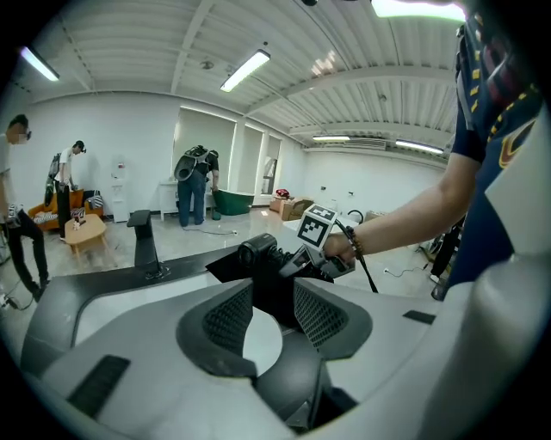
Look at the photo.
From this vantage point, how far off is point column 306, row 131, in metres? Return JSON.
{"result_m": 3.714}
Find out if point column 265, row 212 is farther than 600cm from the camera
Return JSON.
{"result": false}
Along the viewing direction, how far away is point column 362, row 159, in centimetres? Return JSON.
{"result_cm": 400.0}
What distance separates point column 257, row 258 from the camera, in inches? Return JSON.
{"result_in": 14.4}
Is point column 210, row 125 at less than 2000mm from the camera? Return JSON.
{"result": false}
